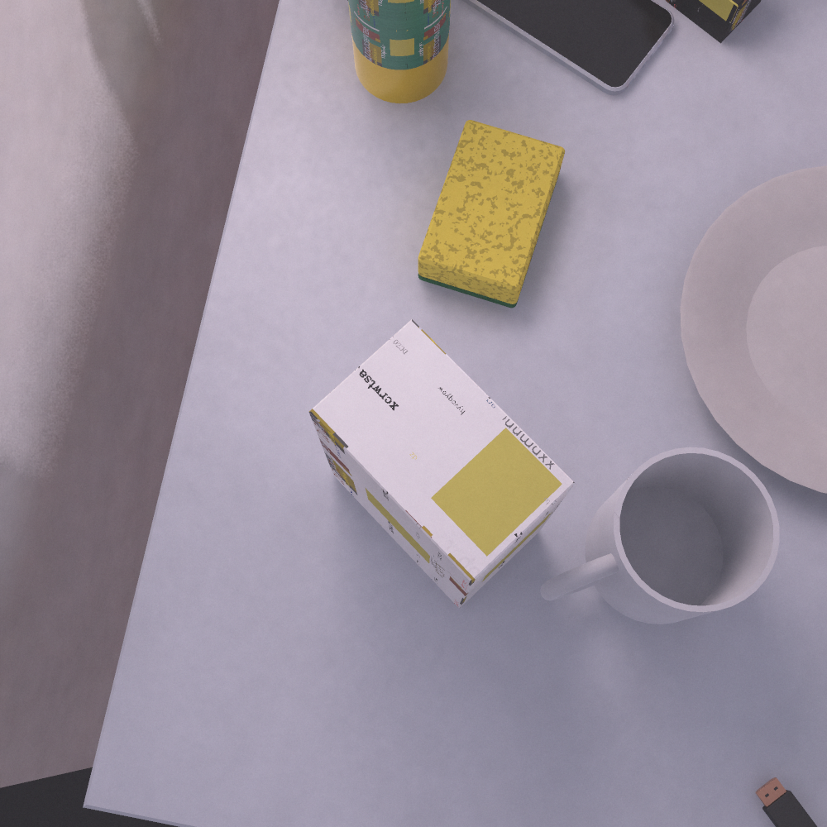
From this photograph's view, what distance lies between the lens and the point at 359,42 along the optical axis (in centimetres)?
67.4

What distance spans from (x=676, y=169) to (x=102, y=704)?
59.4 centimetres

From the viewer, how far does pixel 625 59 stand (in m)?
0.72

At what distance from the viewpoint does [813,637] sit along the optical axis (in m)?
0.64

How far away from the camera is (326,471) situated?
66.2 cm

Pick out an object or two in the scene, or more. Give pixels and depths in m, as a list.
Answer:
- mug (678, 539): 0.647 m

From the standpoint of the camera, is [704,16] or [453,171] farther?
[704,16]

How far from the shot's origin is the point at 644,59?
0.72m

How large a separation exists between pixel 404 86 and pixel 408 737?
38.9 cm

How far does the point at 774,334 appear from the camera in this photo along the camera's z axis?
26.64 inches

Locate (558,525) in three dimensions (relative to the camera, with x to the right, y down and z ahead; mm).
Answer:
(84, 65, 654)

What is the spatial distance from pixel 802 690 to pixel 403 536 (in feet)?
0.80

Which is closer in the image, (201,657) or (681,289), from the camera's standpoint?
(201,657)

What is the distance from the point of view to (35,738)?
0.75 meters

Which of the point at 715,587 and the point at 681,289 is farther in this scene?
the point at 681,289

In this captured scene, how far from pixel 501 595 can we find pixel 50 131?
0.35 m

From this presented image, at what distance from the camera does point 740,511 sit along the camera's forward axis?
23.59 inches

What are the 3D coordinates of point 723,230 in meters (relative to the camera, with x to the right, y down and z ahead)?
(0.185, -0.110, 0.675)
